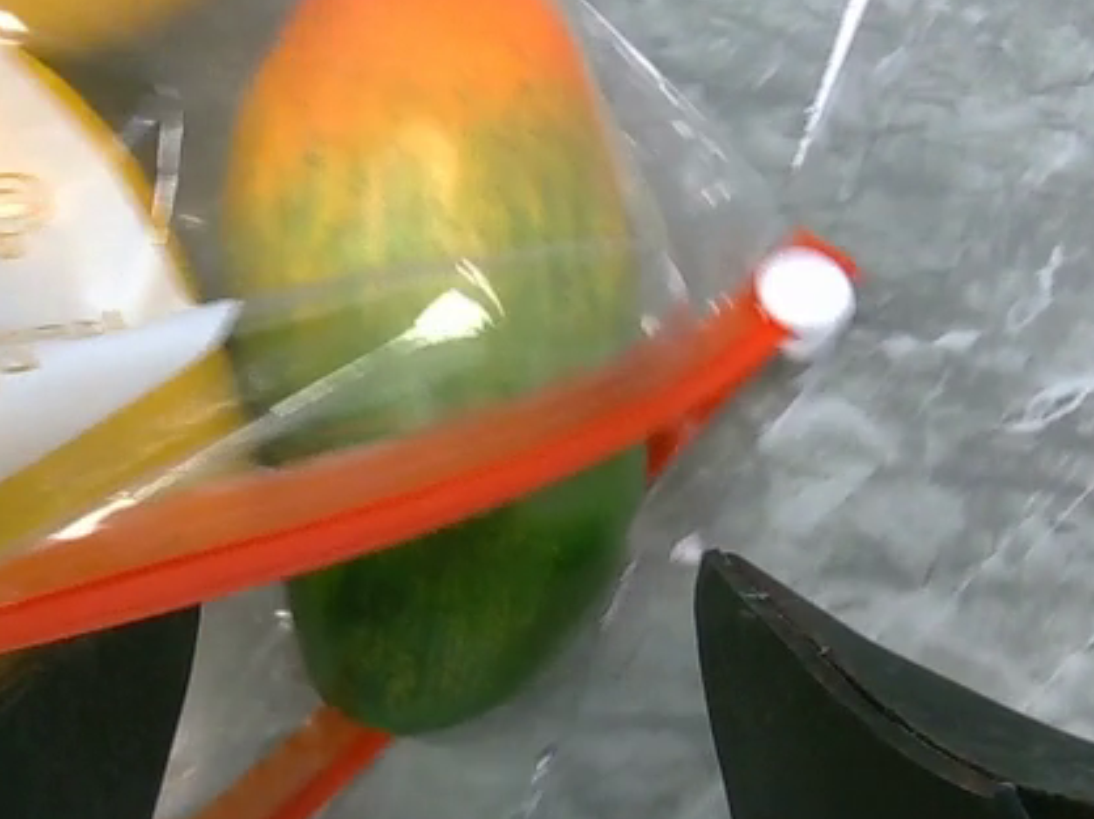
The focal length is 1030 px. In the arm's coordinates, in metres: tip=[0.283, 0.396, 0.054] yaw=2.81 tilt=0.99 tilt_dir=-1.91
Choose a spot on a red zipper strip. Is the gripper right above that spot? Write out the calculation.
Red zipper strip: pixel (357, 482)
Spot straight below the gripper: (442, 577)
Offset right in the image ≈ -0.008 m
Offset up in the image ≈ 0.011 m
Image right, in the arm's axes = (cos(yaw), sin(yaw)) = (cos(2.81), sin(2.81)) = (-0.946, 0.326)
Image up, in the arm's axes = (-sin(yaw), cos(yaw)) = (-0.326, -0.946)
Move = offset right · image right + offset up · image up = -0.008 · (-0.946, 0.326) + 0.011 · (-0.326, -0.946) = (0.004, -0.013) m
Target = tip + move = (0.283, 0.396) + (0.004, -0.013) = (0.287, 0.383) m
Distance to move = √(0.004² + (-0.013)²) = 0.014 m
Lined up (within 0.02 m)? 0.014 < 0.02, so yes
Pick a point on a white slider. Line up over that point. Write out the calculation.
White slider: pixel (807, 294)
Spot straight below the gripper: (442, 577)
Offset right in the image ≈ 0.066 m
Offset up in the image ≈ 0.052 m
Image right, in the arm's axes = (cos(yaw), sin(yaw)) = (cos(2.81), sin(2.81)) = (-0.946, 0.326)
Image up, in the arm's axes = (-sin(yaw), cos(yaw)) = (-0.326, -0.946)
Move = offset right · image right + offset up · image up = 0.066 · (-0.946, 0.326) + 0.052 · (-0.326, -0.946) = (-0.079, -0.028) m
Target = tip + move = (0.283, 0.396) + (-0.079, -0.028) = (0.204, 0.368) m
Distance to move = √((-0.079)² + (-0.028)²) = 0.084 m
Already lined up (within 0.02 m)? 0.084 ≥ 0.02, so no
